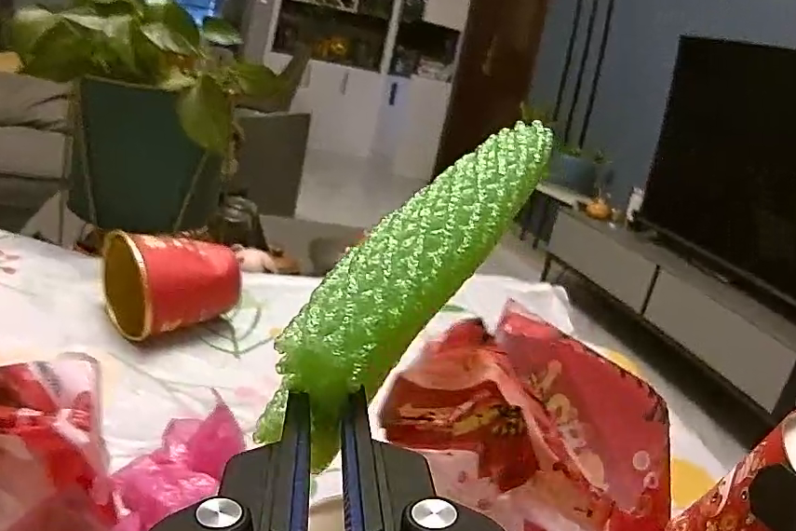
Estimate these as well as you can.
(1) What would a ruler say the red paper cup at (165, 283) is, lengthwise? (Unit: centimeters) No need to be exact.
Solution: The estimate for the length of the red paper cup at (165, 283) is 10 centimeters.
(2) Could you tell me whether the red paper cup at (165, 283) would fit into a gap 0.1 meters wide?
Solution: Yes.
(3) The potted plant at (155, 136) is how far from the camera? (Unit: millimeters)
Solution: Looking through the camera, the potted plant at (155, 136) is about 521 millimeters away.
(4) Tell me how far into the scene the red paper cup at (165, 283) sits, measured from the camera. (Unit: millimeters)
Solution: Looking through the camera, the red paper cup at (165, 283) is about 349 millimeters away.
